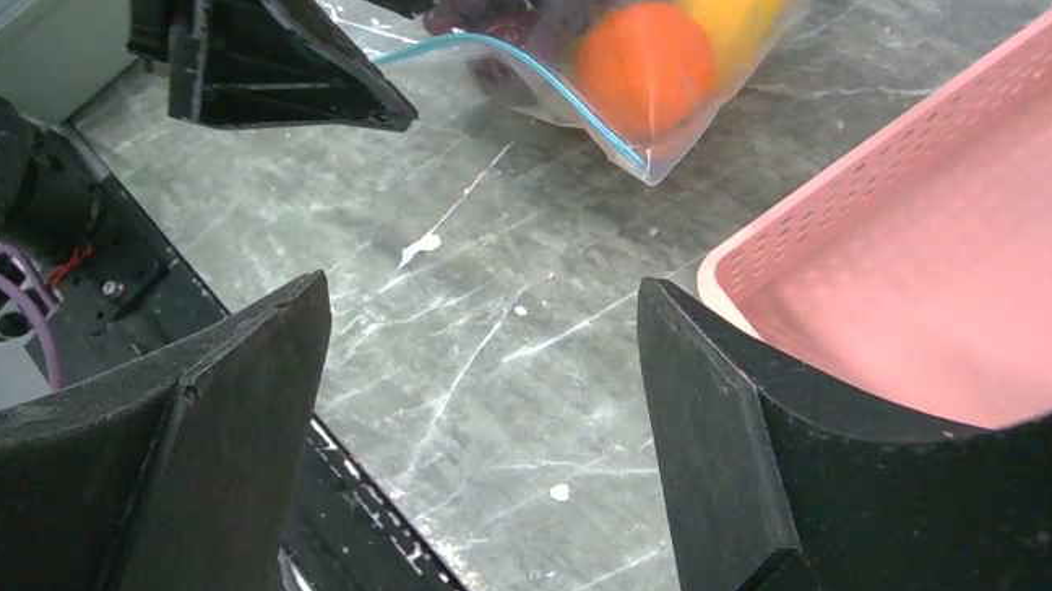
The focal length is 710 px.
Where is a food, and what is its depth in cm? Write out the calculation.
Pixel: (643, 59)
Endpoints: (594, 110), (697, 24)
Span in the image = √((697 − 594)² + (110 − 24)²) = 134 px
Physical span ≈ 7.3 cm
Distance from the camera = focal length × physical span / span in the image = 710 × 7.3 / 134 = 38.7 cm
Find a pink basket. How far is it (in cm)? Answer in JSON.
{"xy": [965, 271], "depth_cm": 37.7}
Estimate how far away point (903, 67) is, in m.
0.434
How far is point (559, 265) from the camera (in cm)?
44.1
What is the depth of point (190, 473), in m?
0.086
